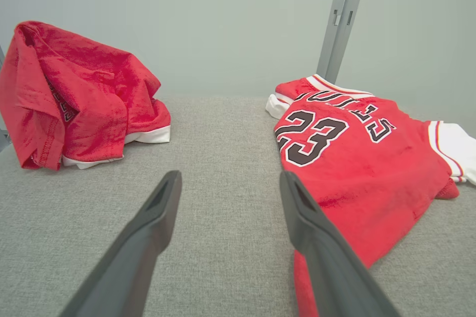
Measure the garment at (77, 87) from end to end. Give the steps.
Physical size: about 16.3 cm
Opposite edges: (0, 112), (145, 67)
Apparent size = sqrt((145 - 0)^2 + (112 - 67)^2) = 152 px
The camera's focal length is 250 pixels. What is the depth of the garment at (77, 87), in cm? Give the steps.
Distance from the camera = focal length * physical size / apparent size = 250 * 16.3 / 152 = 26.8 cm
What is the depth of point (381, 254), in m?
0.192
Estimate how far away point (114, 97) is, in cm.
28.9
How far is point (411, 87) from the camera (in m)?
0.773
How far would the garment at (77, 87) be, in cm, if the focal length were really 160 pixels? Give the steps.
Distance from the camera = focal length * physical size / apparent size = 160 * 16.3 / 152 = 17.2 cm
